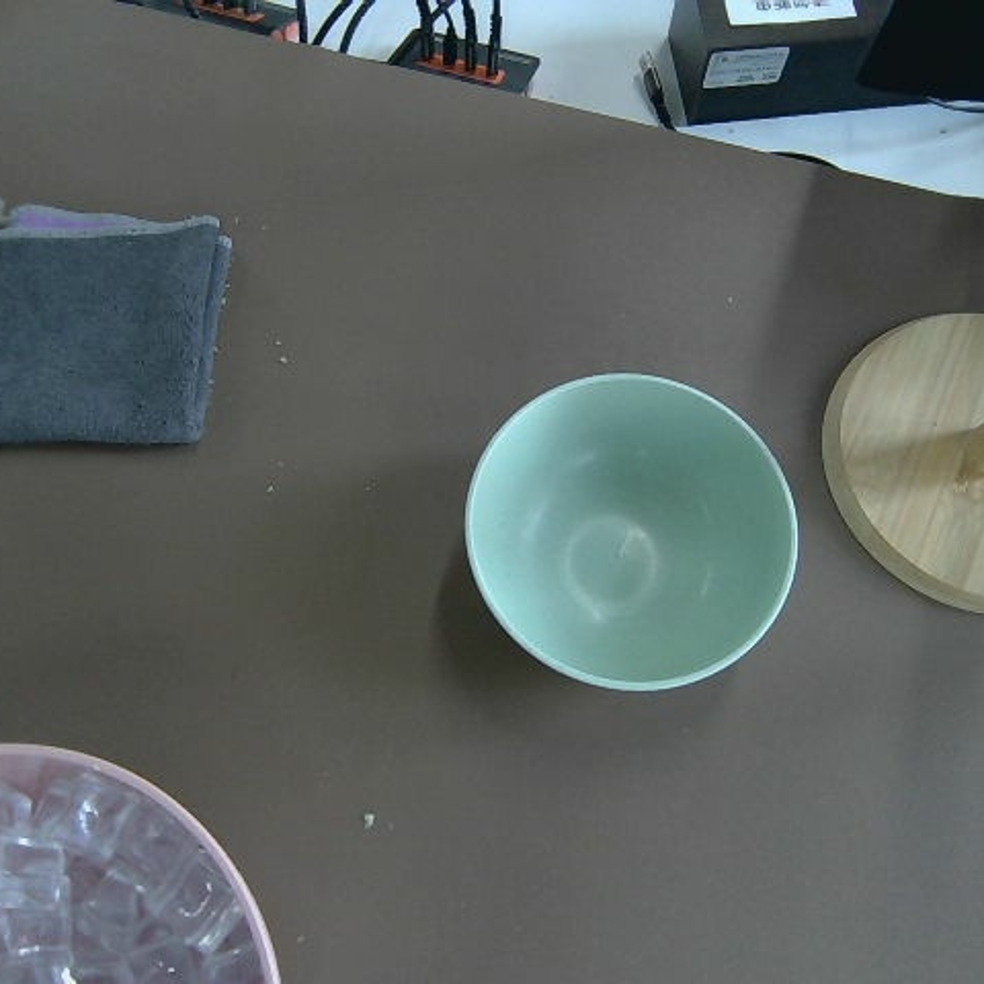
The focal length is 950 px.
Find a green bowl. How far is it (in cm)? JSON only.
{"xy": [632, 534], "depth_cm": 43.2}
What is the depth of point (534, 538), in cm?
42.6
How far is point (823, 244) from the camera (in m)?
0.496
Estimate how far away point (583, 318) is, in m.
0.482
